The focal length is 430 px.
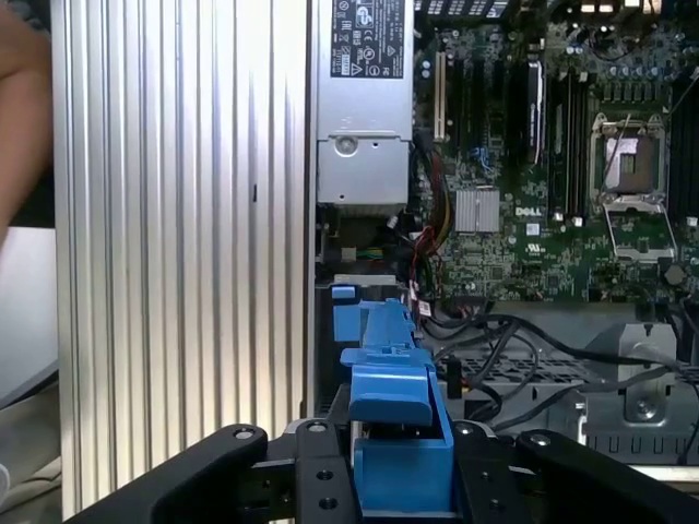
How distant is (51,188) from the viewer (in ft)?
1.709

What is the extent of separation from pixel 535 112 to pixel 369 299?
0.723ft

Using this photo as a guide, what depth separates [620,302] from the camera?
1.460 ft

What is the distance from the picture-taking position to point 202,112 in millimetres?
459

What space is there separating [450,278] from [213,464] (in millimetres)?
380

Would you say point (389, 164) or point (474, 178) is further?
point (474, 178)

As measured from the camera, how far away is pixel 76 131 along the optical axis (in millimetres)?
460

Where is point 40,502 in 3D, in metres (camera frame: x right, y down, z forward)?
(-0.437, 0.334, 0.607)

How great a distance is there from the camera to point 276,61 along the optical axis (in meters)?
0.459

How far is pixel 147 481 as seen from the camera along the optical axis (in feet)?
0.282

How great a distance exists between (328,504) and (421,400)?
0.033 meters

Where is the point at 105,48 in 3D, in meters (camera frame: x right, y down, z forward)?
(-0.262, -0.236, 0.460)

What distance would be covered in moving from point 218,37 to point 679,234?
1.722 feet

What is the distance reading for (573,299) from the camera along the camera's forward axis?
1.475 feet

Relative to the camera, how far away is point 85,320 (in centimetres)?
46.5

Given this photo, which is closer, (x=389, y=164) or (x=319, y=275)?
(x=389, y=164)

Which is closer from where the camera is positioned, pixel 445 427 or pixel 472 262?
pixel 445 427

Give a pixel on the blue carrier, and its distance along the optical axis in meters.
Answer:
(393, 427), 0.107 meters
